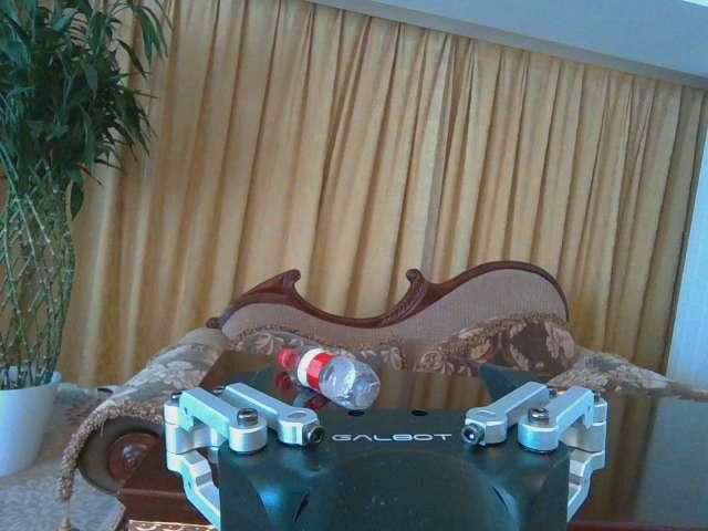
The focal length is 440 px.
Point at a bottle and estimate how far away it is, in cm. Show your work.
Position in the image: (343, 378)
Opposite edges: (319, 392), (337, 356)
Apparent size = √((337 - 319)² + (392 - 356)²) = 40 px
Real size ≈ 5.7 cm
Depth = focal length · real size / apparent size = 440 · 5.7 / 40 = 62.7 cm
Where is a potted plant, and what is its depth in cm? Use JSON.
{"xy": [72, 111], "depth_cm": 161.9}
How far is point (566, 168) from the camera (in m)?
2.67
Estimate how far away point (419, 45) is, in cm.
250.7
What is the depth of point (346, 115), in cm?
247.4
